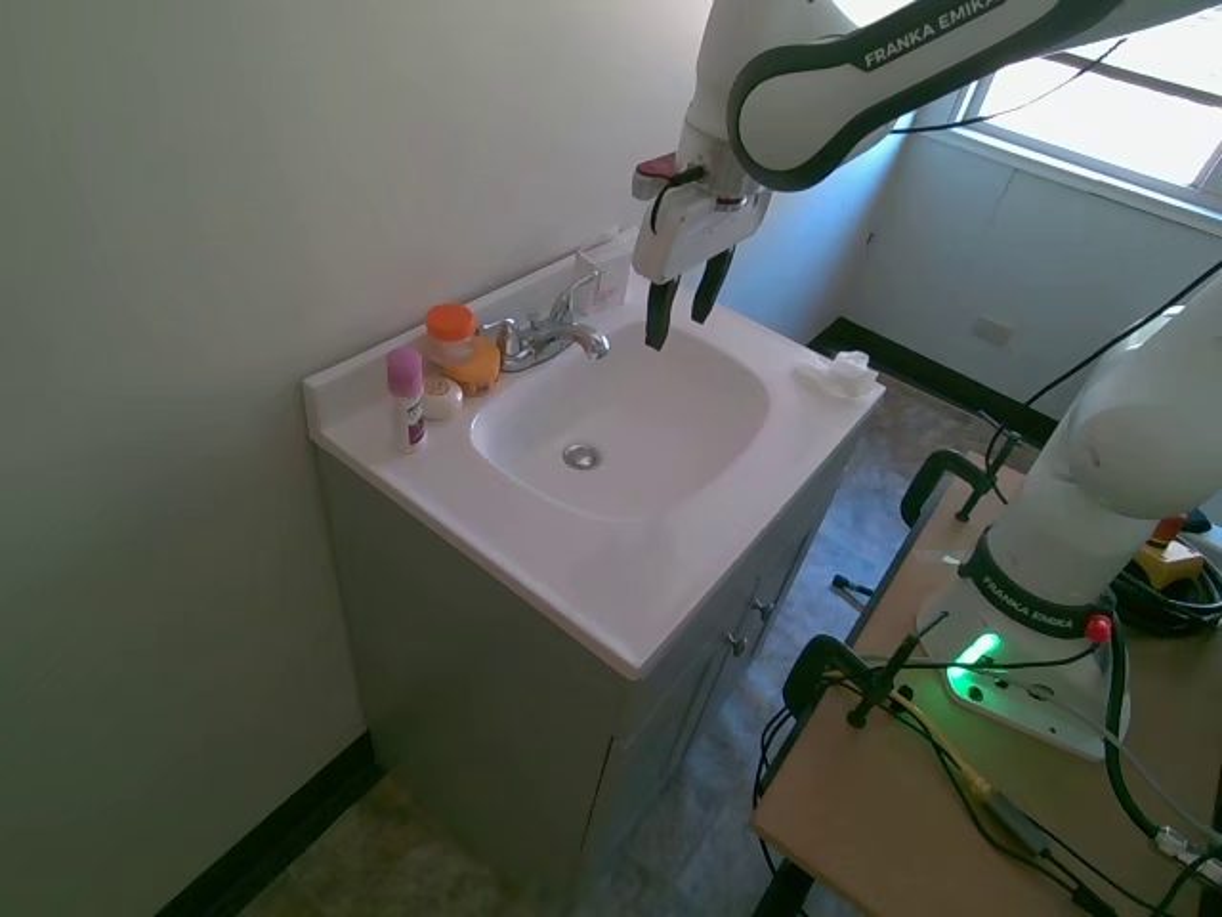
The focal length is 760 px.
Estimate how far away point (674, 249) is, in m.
0.690
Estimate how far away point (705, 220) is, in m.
0.716
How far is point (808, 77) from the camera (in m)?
0.526
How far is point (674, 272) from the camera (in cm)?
71.4
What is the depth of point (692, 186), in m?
0.686
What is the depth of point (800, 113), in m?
0.533
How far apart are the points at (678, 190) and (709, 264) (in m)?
0.164
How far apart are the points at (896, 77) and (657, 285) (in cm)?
29.6
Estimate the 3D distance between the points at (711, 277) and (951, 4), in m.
0.377
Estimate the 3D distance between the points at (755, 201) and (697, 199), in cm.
12.9
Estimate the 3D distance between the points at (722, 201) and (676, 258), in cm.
7.1
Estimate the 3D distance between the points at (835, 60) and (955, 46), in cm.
7.5
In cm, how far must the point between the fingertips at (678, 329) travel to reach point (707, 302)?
4.6
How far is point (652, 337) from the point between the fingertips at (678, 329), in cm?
5.0
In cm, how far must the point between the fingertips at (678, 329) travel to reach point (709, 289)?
5.5
